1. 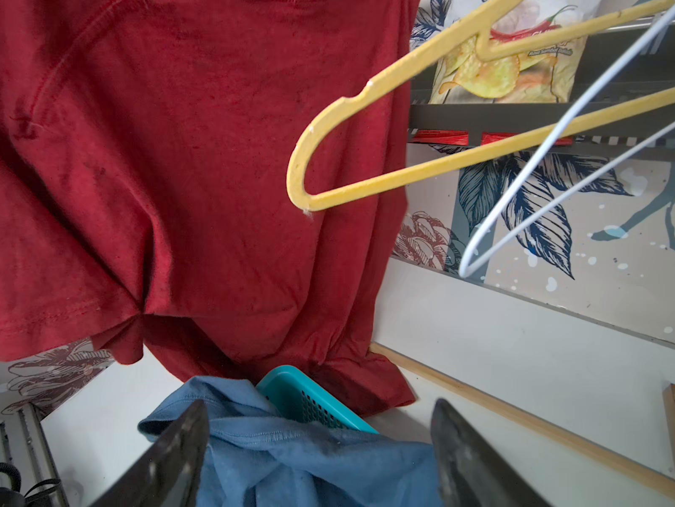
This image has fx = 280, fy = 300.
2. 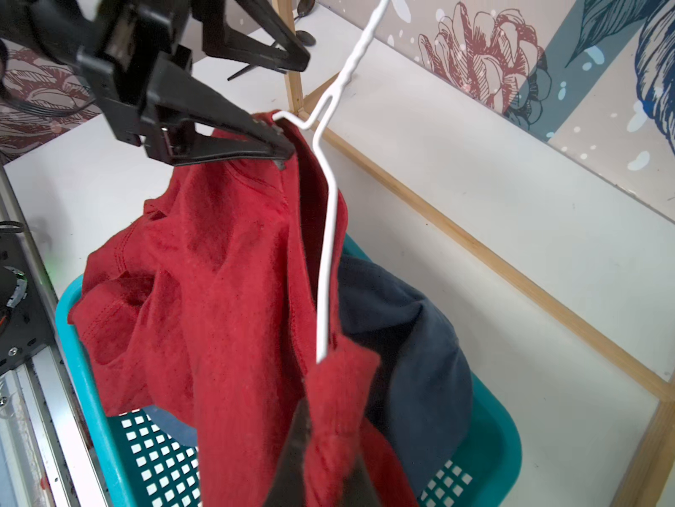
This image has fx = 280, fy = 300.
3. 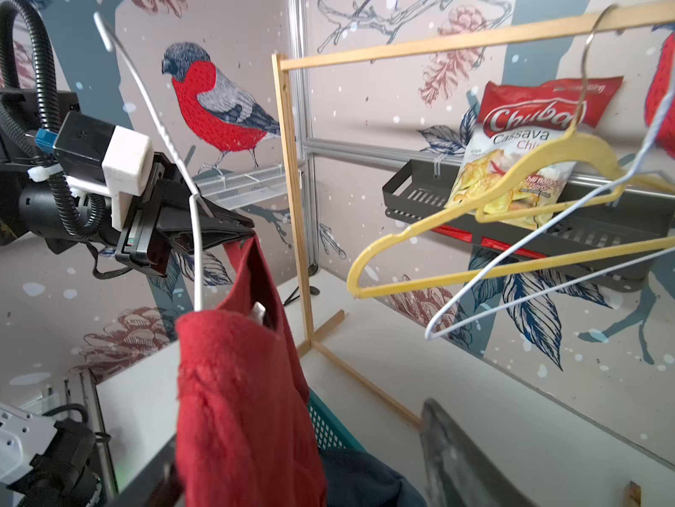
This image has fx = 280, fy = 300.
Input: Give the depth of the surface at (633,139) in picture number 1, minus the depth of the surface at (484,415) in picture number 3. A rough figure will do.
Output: -287 millimetres
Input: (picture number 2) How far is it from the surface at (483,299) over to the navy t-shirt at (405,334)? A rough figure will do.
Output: 179 millimetres
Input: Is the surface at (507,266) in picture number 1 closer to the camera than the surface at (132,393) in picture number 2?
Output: no
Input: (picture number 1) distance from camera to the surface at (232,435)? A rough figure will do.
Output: 283 millimetres
